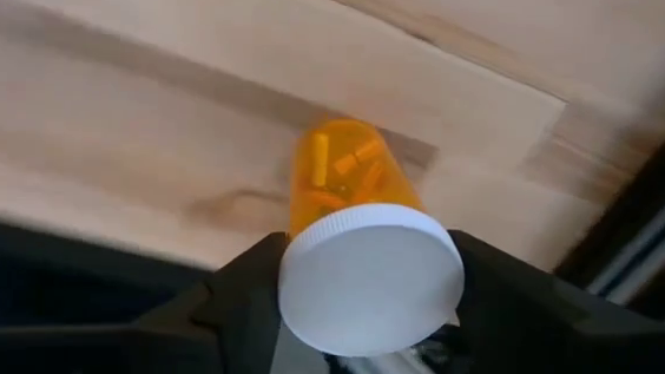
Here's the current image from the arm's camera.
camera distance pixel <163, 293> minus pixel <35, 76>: 47 mm
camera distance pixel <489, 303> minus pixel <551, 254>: -104 mm
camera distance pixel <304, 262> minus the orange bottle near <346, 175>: -33 mm
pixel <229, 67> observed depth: 135 mm
